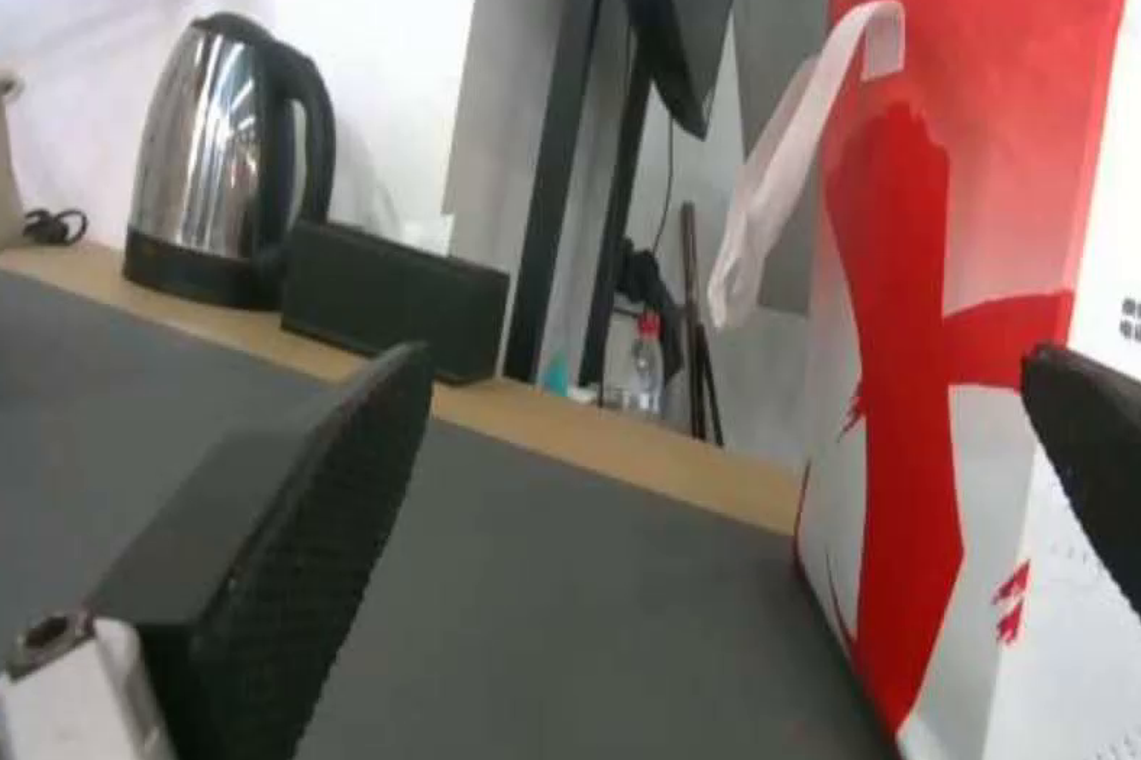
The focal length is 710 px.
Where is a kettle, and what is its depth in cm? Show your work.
Position in the image: (215, 207)
Edges: (142, 143), (331, 180)
Size in the image = sqrt((331 - 142)**2 + (180 - 143)**2) = 193 px
Actual size ~ 20.1 cm
Distance = focal length * actual size / size in the image = 710 * 20.1 / 193 = 73.9 cm
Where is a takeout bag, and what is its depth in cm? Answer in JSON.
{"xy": [1083, 142], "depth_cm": 27.7}
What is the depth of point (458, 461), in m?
0.55
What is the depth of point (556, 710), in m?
0.30
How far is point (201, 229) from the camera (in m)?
0.77
